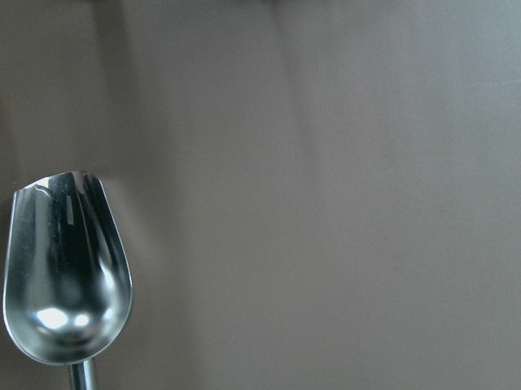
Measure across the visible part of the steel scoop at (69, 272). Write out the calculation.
True size ≈ 15.0 cm
Edges: (63, 364), (76, 171)
Size in the image = √((76 − 63)² + (364 − 171)²) = 193 px
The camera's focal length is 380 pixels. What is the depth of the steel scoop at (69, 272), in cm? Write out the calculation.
Depth = focal length × true size ÷ size in the image = 380 × 15.0 ÷ 193 = 29.5 cm
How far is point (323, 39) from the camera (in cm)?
32.9
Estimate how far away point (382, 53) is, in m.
0.332
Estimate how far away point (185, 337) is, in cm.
32.9
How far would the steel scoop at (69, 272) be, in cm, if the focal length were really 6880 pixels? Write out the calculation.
Depth = focal length × true size ÷ size in the image = 6880 × 15.0 ÷ 193 = 534.7 cm
